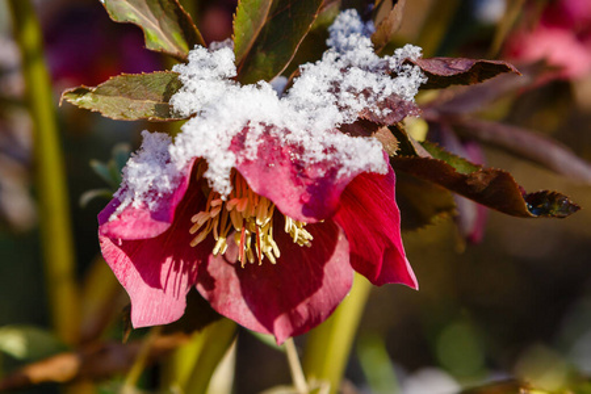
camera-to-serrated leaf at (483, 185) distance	158mm
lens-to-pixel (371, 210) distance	159mm
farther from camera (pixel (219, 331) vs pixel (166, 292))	pixel (219, 331)
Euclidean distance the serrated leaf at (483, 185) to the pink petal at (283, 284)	43mm
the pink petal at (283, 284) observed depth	170mm
